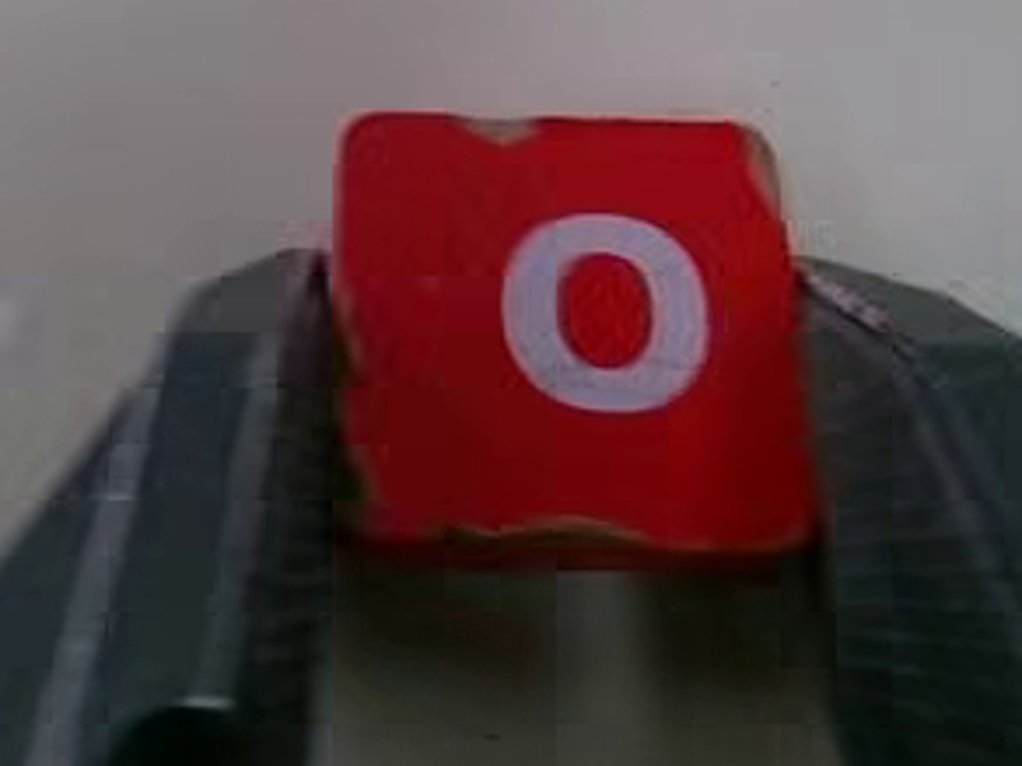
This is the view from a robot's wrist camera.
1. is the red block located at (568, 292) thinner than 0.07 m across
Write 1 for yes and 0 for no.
1
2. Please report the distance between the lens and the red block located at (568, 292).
about 3.8 in
